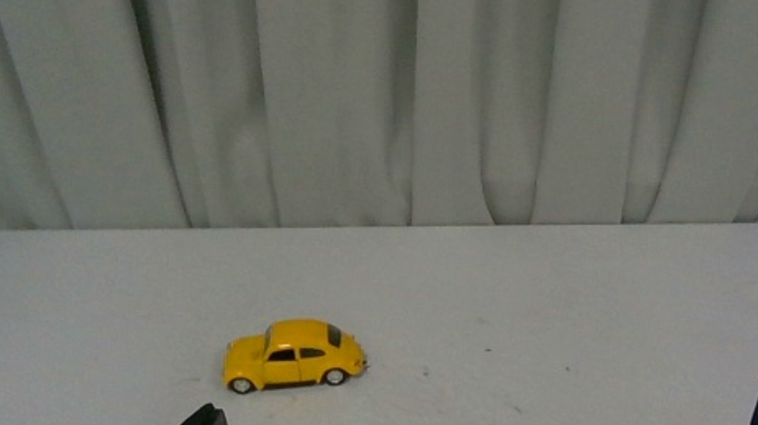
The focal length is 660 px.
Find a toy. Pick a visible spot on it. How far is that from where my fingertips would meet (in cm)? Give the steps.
Where the fingertips would meet: at (462, 409), depth ~ 10.0 cm
Toy: at (299, 351), depth ~ 44.4 cm
Forward = object depth - fingertip depth = 44.4 - 10.0 = 34.4 cm
Right of the fingertips ~ -8.3 cm
Down from the fingertips ~ 3.8 cm
Total distance = sqrt(forward**2 + right**2 + down**2) = sqrt(34.4**2 + (-8.3)**2 + 3.8**2) = 35.6 cm
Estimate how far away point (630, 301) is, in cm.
59.6
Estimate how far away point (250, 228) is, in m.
0.717
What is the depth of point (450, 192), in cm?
63.0
